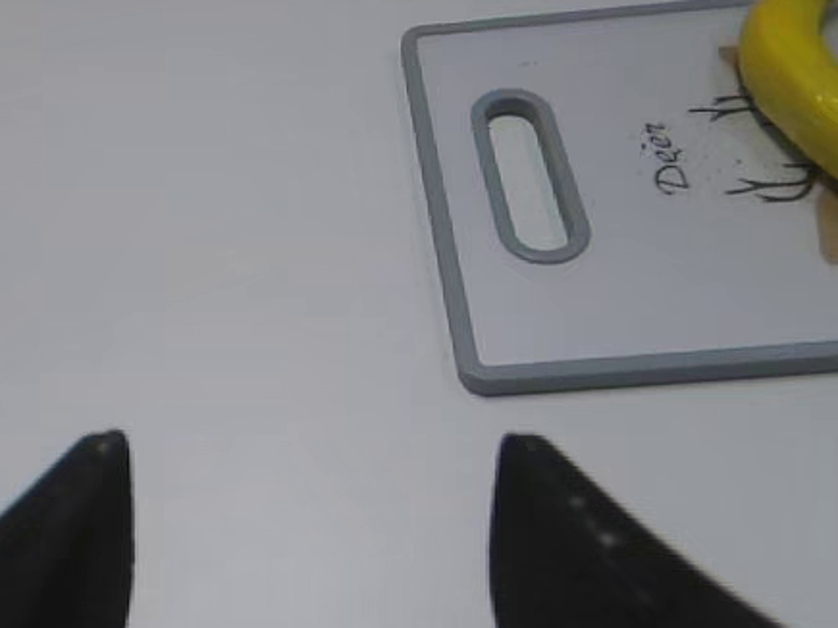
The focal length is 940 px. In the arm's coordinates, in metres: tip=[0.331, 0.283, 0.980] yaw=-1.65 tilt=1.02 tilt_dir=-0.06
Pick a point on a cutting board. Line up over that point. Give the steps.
Cutting board: pixel (480, 303)
Going straight down, the gripper lands: below the image
Gap right in the image ~ 0.068 m
Gap up in the image ~ 0.180 m
Image right, in the arm's axes = (cos(yaw), sin(yaw)) = (cos(-1.65), sin(-1.65)) = (-0.079, -0.997)
Image up, in the arm's axes = (-sin(yaw), cos(yaw)) = (0.997, -0.079)
Move = gap right * image right + gap up * image up = 0.068 * (-0.079, -0.997) + 0.180 * (0.997, -0.079) = (0.174, -0.082) m
New position = tip + move = (0.331, 0.283) + (0.174, -0.082) = (0.505, 0.201) m
Distance to move = sqrt(0.174**2 + (-0.082)**2) = 0.192 m
Lined up before moving (within 0.02 m)? 0.192 >= 0.02, so no
